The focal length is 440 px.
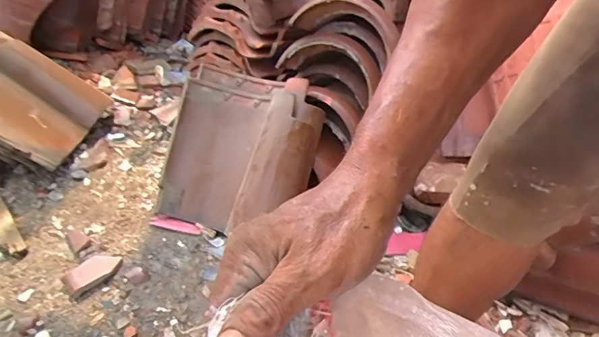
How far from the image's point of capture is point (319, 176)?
89.0 cm

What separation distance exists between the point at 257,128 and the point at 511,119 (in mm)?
589

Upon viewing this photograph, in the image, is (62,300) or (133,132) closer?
(62,300)

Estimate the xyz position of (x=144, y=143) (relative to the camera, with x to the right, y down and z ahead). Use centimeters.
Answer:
(-38.2, -6.1, 107.3)

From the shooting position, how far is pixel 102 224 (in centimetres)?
86.0

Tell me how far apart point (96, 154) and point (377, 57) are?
0.670 metres

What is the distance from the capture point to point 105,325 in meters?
0.719

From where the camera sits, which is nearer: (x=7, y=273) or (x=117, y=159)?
(x=7, y=273)

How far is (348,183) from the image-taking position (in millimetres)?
244

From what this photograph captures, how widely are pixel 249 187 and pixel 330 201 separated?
58.4 centimetres

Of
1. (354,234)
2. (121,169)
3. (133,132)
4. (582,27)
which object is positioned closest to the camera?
(354,234)

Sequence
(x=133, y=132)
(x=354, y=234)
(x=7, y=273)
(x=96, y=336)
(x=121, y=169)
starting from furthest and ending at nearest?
(x=133, y=132) → (x=121, y=169) → (x=7, y=273) → (x=96, y=336) → (x=354, y=234)

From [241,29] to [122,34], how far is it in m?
0.607

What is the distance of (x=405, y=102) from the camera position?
0.842 feet

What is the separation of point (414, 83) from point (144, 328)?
0.644 metres

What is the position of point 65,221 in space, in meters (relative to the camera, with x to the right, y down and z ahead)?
(-0.465, 0.105, 0.866)

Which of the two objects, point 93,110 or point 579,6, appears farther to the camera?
point 93,110

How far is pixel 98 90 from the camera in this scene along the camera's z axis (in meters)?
1.198

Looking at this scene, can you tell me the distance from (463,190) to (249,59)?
679 mm

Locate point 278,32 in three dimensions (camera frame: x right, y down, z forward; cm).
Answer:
(-4.9, -31.2, 99.7)

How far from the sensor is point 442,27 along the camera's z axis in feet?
0.863

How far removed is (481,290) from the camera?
496 mm

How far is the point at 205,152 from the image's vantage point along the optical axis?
91.2 cm
